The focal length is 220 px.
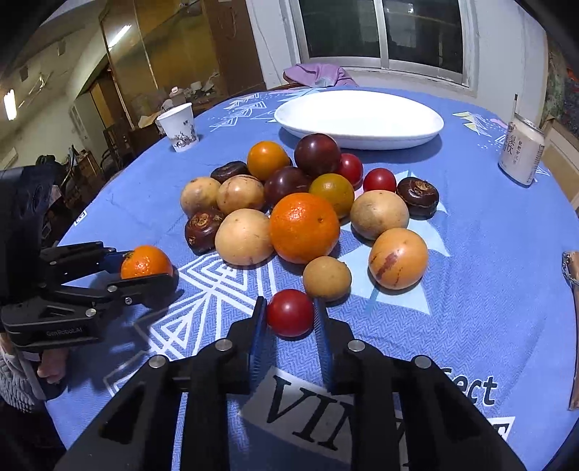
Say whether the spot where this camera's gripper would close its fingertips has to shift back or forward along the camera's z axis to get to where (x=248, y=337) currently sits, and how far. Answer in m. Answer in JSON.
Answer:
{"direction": "back", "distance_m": 0.045}

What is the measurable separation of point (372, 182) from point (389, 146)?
0.081 meters

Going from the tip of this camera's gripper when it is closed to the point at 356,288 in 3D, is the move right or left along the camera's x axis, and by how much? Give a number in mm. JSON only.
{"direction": "right", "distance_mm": 42}

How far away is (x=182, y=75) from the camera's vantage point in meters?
1.179

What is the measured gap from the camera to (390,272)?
0.396 ft

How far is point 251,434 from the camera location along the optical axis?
0.278 ft

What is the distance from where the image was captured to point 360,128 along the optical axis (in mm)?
282

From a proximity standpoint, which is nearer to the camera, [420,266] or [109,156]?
[420,266]

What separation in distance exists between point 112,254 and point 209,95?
1437 mm

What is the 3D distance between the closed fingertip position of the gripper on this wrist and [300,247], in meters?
0.037

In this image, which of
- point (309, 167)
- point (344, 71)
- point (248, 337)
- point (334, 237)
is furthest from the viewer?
point (344, 71)

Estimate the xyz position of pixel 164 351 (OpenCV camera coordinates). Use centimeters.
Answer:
(-8.8, 7.2, 12.4)

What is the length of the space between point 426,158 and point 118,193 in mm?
494

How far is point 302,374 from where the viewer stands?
4.28 inches

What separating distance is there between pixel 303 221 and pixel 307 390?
0.097m

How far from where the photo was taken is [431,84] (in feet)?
2.764

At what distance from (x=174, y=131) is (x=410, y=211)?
40.6 centimetres

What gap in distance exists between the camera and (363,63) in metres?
1.021

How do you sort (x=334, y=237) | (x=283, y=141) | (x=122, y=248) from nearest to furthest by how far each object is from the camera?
(x=334, y=237)
(x=122, y=248)
(x=283, y=141)

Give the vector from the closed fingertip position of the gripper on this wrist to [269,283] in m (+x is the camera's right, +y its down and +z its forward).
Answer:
(-0.016, -0.011, 0.023)

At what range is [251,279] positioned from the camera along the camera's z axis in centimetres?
15.6

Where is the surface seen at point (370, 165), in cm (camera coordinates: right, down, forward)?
(8.9, -9.1, 22.7)

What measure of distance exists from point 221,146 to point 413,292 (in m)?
0.350

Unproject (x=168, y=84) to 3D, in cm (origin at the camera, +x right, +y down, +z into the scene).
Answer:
(-99.2, -131.4, 124.4)

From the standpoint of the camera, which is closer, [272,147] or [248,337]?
[248,337]

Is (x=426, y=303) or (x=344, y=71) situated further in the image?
(x=344, y=71)

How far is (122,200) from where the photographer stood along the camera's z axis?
28.9 centimetres
